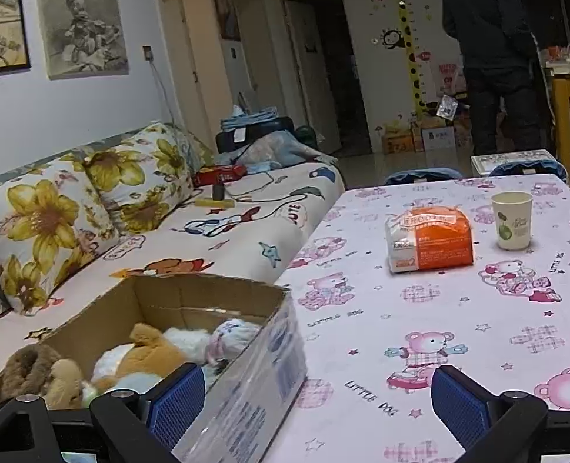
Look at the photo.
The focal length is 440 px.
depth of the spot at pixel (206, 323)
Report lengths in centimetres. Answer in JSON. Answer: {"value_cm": 42.9}
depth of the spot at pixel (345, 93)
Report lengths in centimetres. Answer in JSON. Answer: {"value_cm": 471.3}
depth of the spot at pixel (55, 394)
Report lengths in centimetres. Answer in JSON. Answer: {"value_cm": 27.5}
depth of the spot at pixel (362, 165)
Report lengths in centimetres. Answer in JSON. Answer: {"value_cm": 376.1}
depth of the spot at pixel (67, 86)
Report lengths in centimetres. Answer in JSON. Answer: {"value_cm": 150.2}
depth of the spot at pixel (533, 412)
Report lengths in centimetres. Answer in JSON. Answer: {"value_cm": 7.4}
